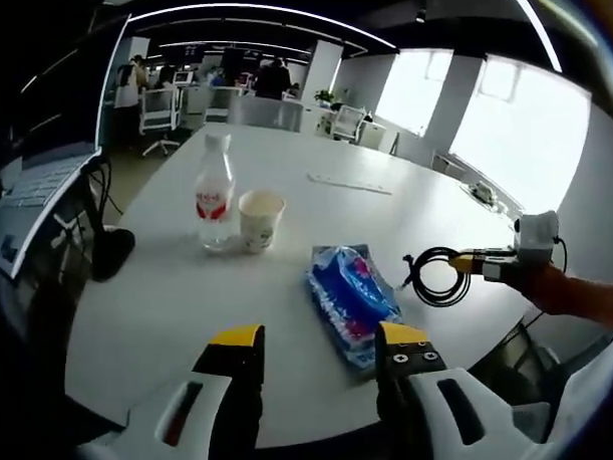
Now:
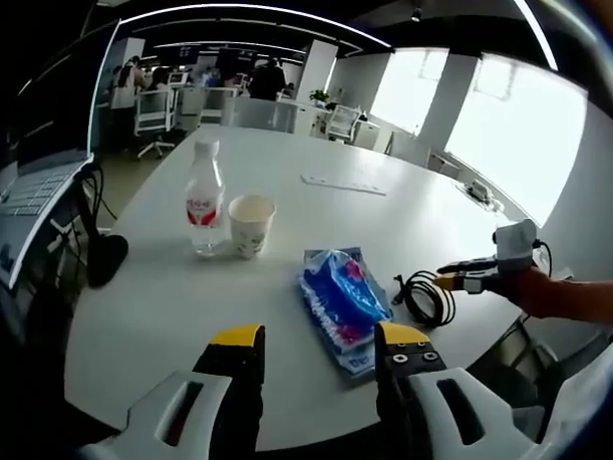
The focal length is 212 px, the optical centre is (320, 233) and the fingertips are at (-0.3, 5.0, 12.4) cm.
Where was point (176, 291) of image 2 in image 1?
[183, 285]
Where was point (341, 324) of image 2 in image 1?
[350, 320]
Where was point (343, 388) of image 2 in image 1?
[350, 384]
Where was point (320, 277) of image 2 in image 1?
[329, 273]
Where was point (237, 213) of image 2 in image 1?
[246, 208]
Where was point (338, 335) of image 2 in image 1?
[346, 331]
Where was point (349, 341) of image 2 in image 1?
[357, 337]
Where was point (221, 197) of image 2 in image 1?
[231, 191]
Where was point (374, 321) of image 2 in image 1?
[380, 319]
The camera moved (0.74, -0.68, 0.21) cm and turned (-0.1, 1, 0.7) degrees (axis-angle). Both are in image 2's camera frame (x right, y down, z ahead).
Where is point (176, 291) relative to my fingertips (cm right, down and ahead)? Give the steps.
Match in image 1: (183, 285)
Lens distortion: too large to triangulate
Depth by eye ≈ 23.1 cm
Right of the camera ≈ -19.7 cm
Down from the camera ≈ 8.0 cm
From the fingertips = (right, down, depth) - fingertips = (-19.7, 8.0, 23.1) - (-0.3, 5.0, 12.4) = (-19.4, 3.0, 10.7) cm
Between the fingers? no
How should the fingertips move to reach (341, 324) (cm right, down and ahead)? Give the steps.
Match in image 1: (350, 320)
Lens distortion: small
Corrected for the turn = (350, 320) rotated by (0.1, -1, -0.7) degrees = (347, 319)
Parallax in x = 347 - 341 = 6 px, too small to triangulate
Depth by eye ≈ 24.9 cm
Right of the camera ≈ 2.6 cm
Down from the camera ≈ 11.6 cm
From the fingertips = (right, down, depth) - fingertips = (2.6, 11.6, 24.9) - (-0.3, 5.0, 12.4) = (2.9, 6.6, 12.5) cm
Between the fingers? no
